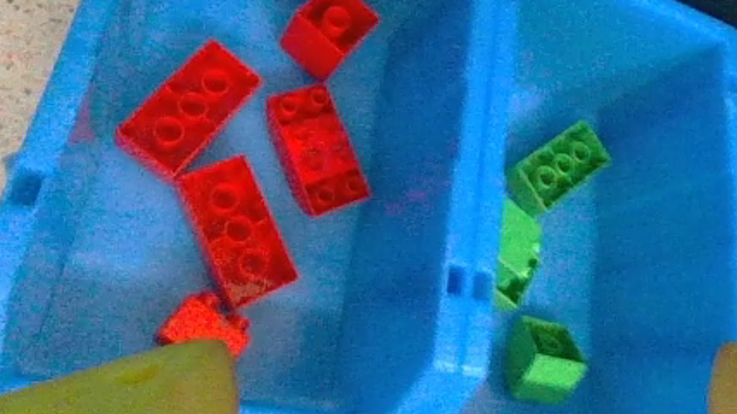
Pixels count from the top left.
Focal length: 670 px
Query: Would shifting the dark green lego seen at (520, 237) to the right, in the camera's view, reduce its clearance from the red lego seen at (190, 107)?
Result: No.
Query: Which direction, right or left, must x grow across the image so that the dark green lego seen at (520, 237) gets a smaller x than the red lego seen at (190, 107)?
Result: Left.
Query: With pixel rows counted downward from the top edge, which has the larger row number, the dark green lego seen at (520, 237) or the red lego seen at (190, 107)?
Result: The dark green lego.
